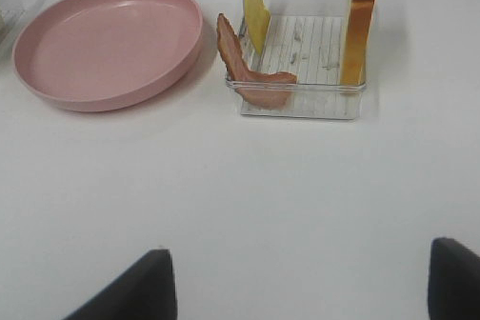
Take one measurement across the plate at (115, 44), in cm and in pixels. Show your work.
Real size ~ 20.0 cm
Opposite edges: (16, 72), (202, 22)
Size in the image = sqrt((202 - 16)**2 + (72 - 22)**2) = 193 px
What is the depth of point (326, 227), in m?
0.395
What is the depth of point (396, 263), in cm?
37.2
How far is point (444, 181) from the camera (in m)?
0.419
